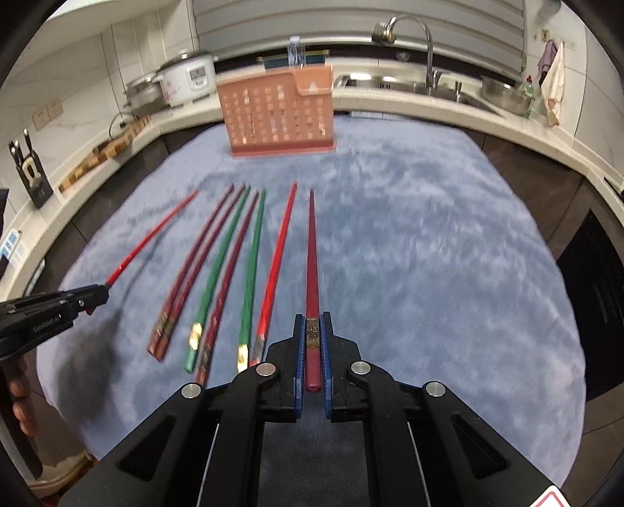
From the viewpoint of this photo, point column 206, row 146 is 18in away.
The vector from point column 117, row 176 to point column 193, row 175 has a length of 15in.
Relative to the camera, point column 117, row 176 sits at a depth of 19in.
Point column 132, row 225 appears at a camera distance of 11in.
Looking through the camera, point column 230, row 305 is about 8in away.
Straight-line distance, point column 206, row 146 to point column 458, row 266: 21in.
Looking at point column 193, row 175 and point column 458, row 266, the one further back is point column 193, row 175.
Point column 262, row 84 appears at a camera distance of 11in.
